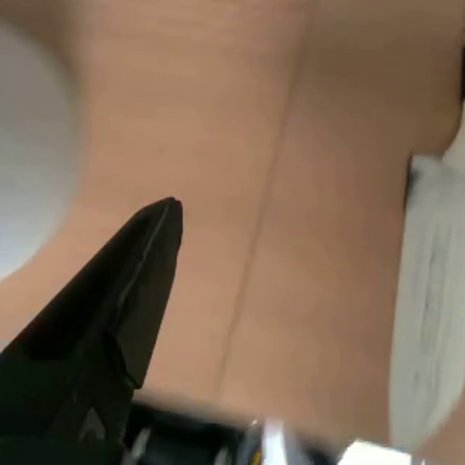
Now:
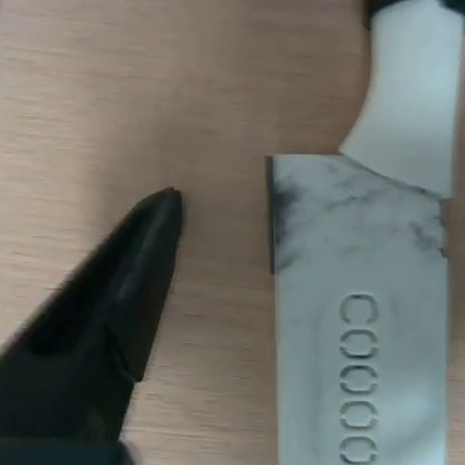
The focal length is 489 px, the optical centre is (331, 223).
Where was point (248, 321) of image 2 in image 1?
[387, 242]
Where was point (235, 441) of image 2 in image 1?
[372, 302]
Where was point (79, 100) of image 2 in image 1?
[323, 126]
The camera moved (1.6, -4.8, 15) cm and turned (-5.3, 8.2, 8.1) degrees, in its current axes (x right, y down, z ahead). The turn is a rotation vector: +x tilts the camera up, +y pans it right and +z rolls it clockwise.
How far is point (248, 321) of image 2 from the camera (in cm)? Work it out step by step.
Same point in image 1: (387, 242)
Lens distortion: small
Without the rotation = (387, 242) rotated by (5.3, -8.2, -8.1) degrees = (316, 194)
Disparity in y = 194 − 321 = -127 px
Pixels from centre = 194 − 223 = -29 px
Depth = (focal length × move down − pixels from centre × move ahead) / disparity = (489 × (-4.8) − (-29) × 15) / (-127) = (-2347.2 − (-435)) / (-127) = -1912.2 / (-127) = 15.1 cm
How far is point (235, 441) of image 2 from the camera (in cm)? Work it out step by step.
Same point in image 1: (372, 302)
Lens distortion: small
Without the rotation = (372, 302) rotated by (5.3, -8.2, -8.1) degrees = (309, 254)
Disparity in y = 254 − 441 = -187 px
Pixels from centre = 254 − 223 = 31 px
Depth = (focal length × move down − pixels from centre × move ahead) / disparity = (489 × (-4.8) − 31 × 15) / (-187) = (-2347.2 − 465) / (-187) = -2812.2 / (-187) = 15.0 cm
